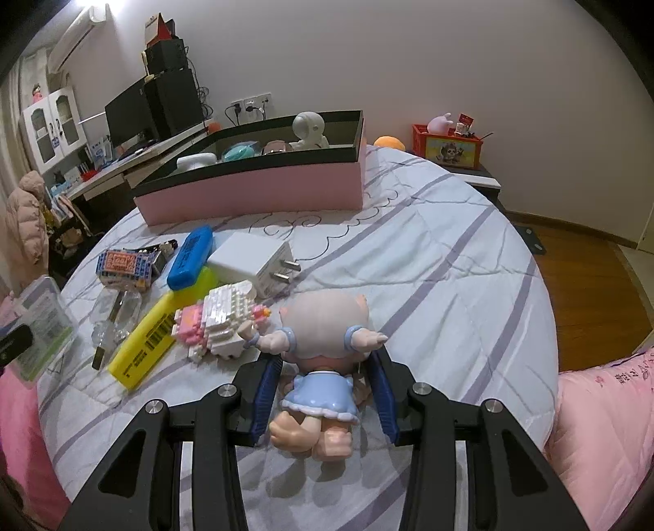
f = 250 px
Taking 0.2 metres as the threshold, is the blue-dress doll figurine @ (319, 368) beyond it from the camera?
no
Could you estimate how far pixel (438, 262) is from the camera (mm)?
about 157 millimetres
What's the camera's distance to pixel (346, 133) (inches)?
about 14.0 inches
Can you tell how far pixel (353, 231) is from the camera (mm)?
about 193 millimetres
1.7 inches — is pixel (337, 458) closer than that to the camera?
no
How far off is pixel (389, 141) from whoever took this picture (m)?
about 0.929 metres
